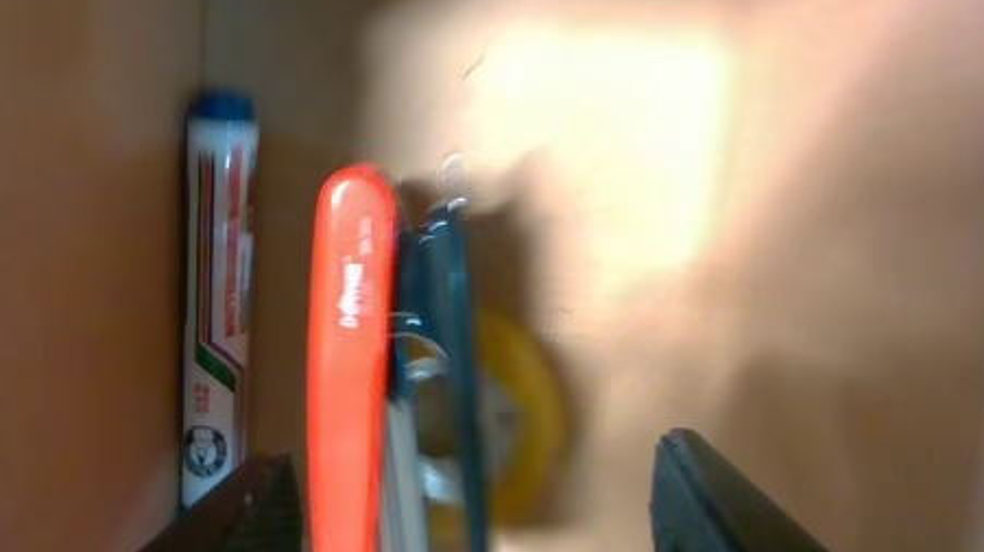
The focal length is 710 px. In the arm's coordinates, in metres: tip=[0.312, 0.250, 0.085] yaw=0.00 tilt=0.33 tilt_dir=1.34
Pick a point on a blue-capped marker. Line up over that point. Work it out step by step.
Blue-capped marker: at (217, 324)
Where the gripper would land: (438, 338)
Error right in the image ≈ -0.053 m
Error up in the image ≈ 0.008 m
Image right, in the arm's axes = (cos(yaw), sin(yaw)) = (cos(0.00), sin(0.00)) = (1.000, 0.000)
Image up, in the arm's axes = (-sin(yaw), cos(yaw)) = (0.000, 1.000)
Move = error right × image right + error up × image up = -0.053 × (1.000, 0.000) + 0.008 × (0.000, 1.000) = (-0.053, 0.008) m
New position = tip + move = (0.312, 0.250) + (-0.053, 0.008) = (0.259, 0.258) m
Length of the move = √((-0.053)² + 0.008²) = 0.054 m
Lined up to begin with (within 0.02 m)? 0.054 ≥ 0.02, so no
